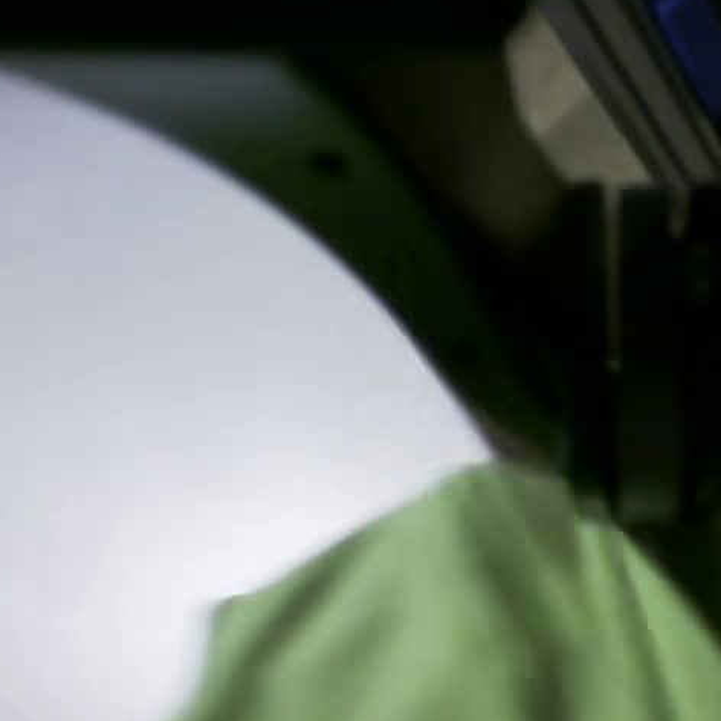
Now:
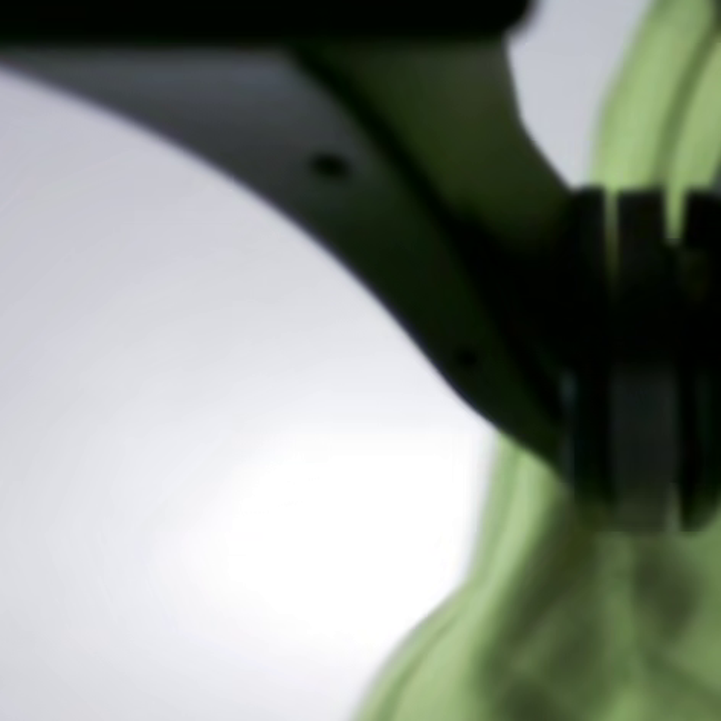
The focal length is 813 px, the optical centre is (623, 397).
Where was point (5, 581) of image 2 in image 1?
out of view
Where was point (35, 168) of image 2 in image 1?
[19, 375]
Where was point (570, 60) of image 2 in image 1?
[347, 478]
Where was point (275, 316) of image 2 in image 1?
[101, 598]
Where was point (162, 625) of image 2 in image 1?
out of view
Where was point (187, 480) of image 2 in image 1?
out of view
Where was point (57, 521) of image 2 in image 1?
out of view
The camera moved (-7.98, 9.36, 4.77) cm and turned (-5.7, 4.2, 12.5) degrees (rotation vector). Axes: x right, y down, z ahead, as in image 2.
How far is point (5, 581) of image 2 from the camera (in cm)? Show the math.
Match in image 1: out of view, so can't triangulate
Depth ~ 22.6 cm
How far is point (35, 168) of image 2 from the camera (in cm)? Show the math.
Match in image 1: (19, 375)
Lens distortion: too large to triangulate
Depth ~ 28.3 cm
